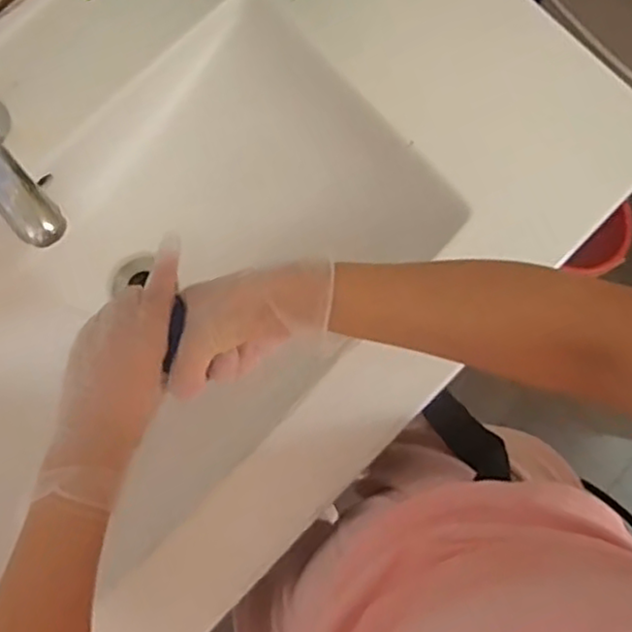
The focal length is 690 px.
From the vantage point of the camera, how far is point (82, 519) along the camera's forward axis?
16.11 inches

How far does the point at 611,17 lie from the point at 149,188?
1.035 m

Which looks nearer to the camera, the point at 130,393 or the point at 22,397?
the point at 130,393

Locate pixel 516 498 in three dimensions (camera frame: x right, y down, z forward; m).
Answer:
(0.122, 0.111, 0.453)

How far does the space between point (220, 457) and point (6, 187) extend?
1.175ft

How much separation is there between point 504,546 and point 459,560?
0.081ft

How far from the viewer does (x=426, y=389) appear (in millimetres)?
548

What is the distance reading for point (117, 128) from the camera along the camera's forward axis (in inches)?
23.39

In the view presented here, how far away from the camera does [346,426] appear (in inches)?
22.02

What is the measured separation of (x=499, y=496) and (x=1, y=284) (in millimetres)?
422

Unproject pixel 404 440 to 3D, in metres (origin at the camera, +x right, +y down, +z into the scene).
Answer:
(0.080, 0.113, 0.671)

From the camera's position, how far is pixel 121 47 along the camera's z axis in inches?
22.32

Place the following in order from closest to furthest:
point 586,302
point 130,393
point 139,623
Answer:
point 586,302 → point 130,393 → point 139,623

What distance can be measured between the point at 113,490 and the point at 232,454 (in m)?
0.259

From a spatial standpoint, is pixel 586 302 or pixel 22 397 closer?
pixel 586 302

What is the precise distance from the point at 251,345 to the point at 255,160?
21.6cm

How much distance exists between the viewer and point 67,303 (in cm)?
60.7

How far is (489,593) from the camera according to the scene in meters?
0.325

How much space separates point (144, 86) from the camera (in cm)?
58.4

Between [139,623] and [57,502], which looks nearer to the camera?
[57,502]

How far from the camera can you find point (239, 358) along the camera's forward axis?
1.550ft

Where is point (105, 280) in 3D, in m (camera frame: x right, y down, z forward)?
(-0.195, -0.033, 0.624)

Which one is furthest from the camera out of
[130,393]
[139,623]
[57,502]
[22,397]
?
[22,397]
